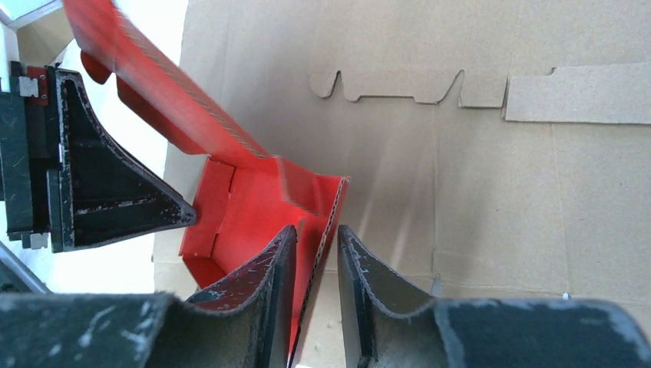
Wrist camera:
Tell me how far into the scene the box located at (246, 215) sits, measured from the camera. Tell me briefly.
The depth is 219 mm.
Judge whether the surface at (327, 96) lies more than 600 mm away from the camera.
no
How far is the surface at (542, 248) from me, looking through this camera? Tell me briefly.
It's 160 mm away.
